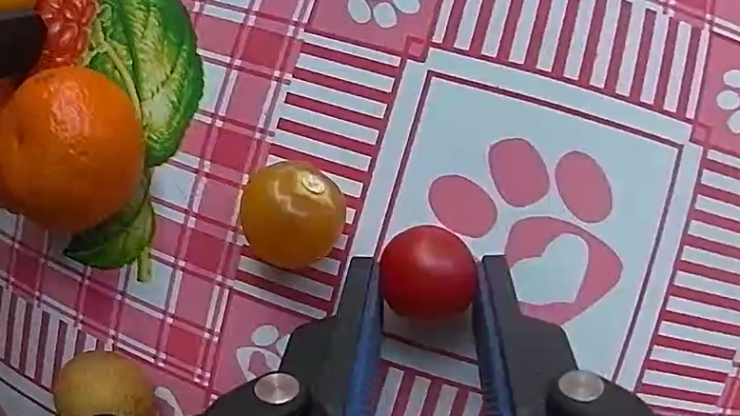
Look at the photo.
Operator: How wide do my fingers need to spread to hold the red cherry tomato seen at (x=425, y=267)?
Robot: 0.020 m
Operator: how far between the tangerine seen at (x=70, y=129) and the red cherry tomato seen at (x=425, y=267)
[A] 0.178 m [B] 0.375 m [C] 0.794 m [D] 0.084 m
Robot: [D] 0.084 m
